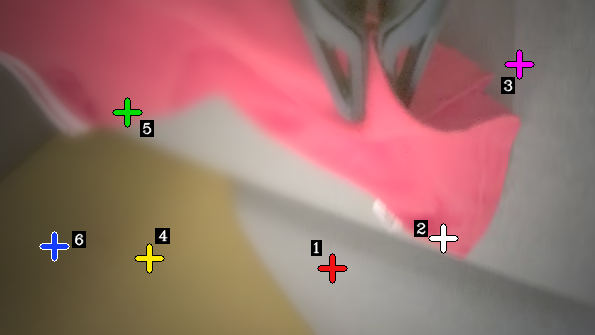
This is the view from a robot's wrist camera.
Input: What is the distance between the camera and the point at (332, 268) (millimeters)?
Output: about 655 millimeters
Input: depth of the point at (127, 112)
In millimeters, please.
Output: about 364 millimeters
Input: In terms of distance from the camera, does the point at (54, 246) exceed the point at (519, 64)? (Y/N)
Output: Y
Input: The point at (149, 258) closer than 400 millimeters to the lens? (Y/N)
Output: N
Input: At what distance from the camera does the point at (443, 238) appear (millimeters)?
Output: about 307 millimeters
